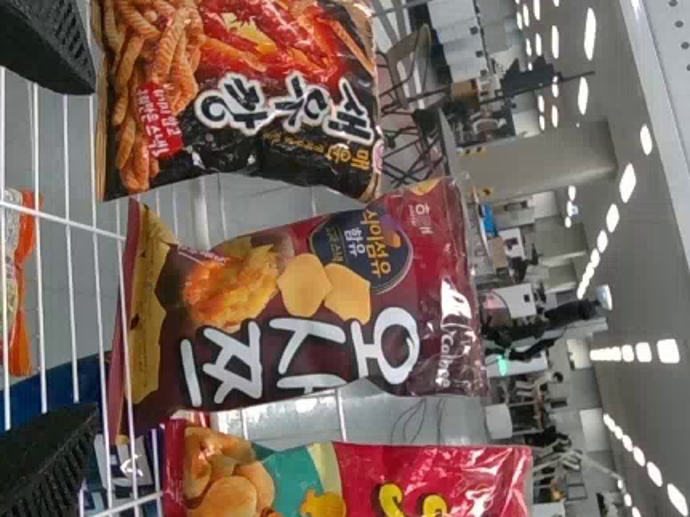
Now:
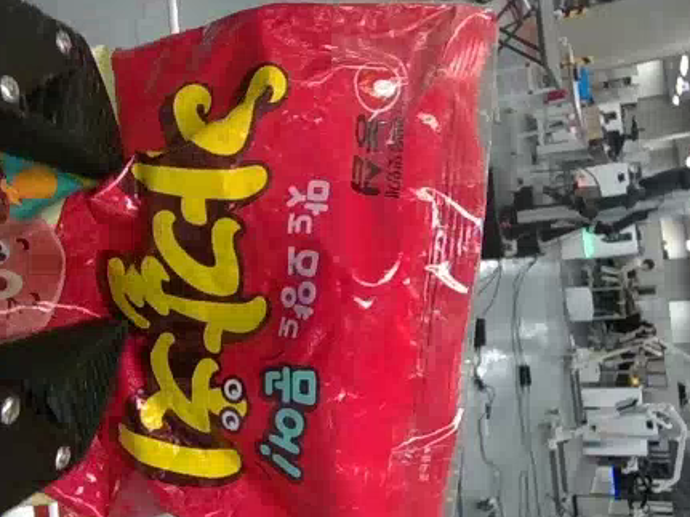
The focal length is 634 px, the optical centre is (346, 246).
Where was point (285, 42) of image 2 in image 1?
[426, 451]
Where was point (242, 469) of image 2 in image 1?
out of view
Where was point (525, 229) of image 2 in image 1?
hidden
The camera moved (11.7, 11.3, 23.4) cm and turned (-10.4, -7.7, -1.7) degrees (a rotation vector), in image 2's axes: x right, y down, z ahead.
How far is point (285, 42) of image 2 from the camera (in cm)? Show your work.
Match in image 1: (426, 451)
Lens distortion: small
Corrected for the turn = (426, 451) rotated by (10.4, 7.7, 1.7) degrees = (505, 337)
Shift in y = 337 − 42 = 295 px
Pixels from centre = 337 − 246 = 91 px
Depth = (focal length × move down − pixels from centre × move ahead) ÷ shift = (634 × 11.3 − 91 × 23.4) ÷ 295 = (7164.2 − 2129.4) ÷ 295 = 5034.8 ÷ 295 = 17.1 cm
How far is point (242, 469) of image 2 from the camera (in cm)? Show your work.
Match in image 1: out of view, so can't triangulate
Depth ≈ 17.4 cm
